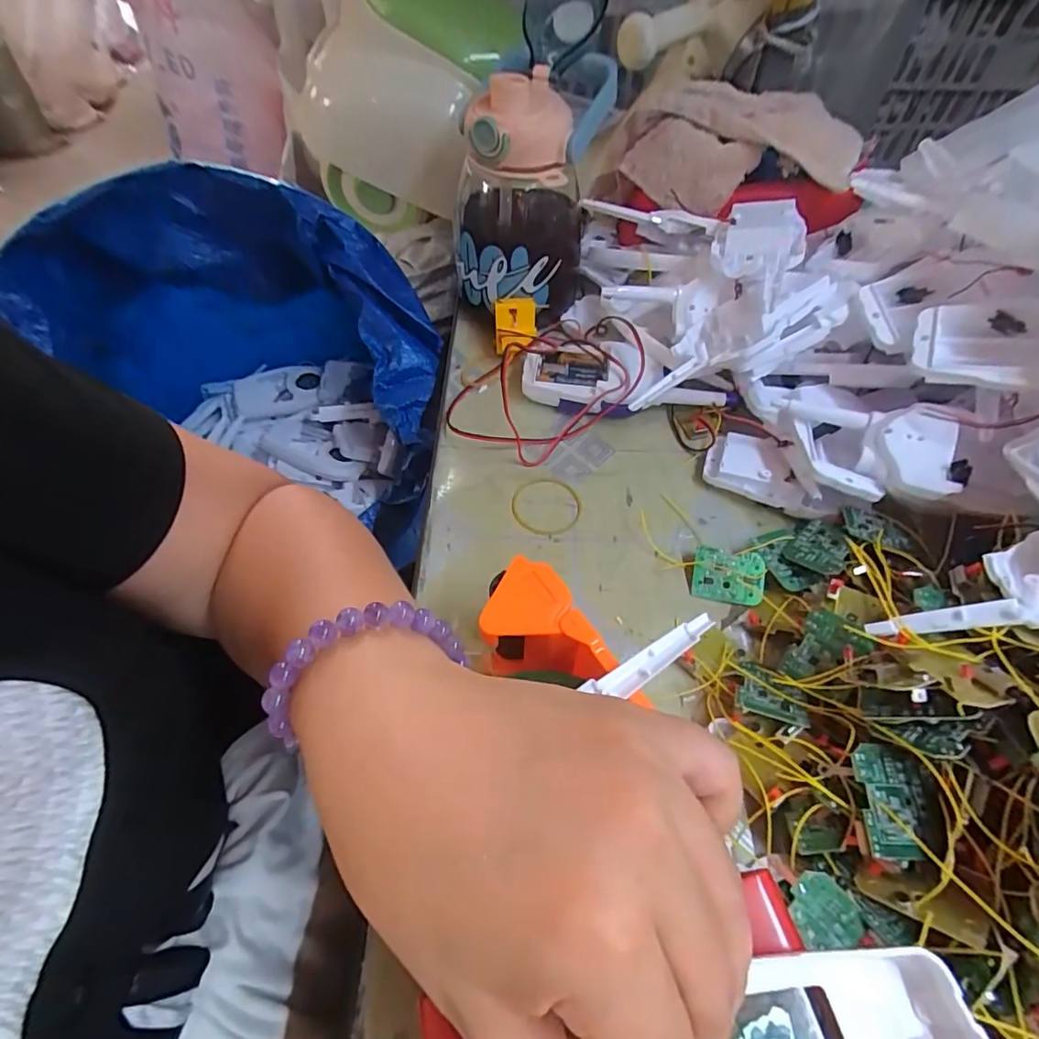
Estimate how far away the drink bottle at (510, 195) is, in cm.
44.4
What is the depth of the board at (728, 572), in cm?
33.6
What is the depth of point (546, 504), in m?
0.373
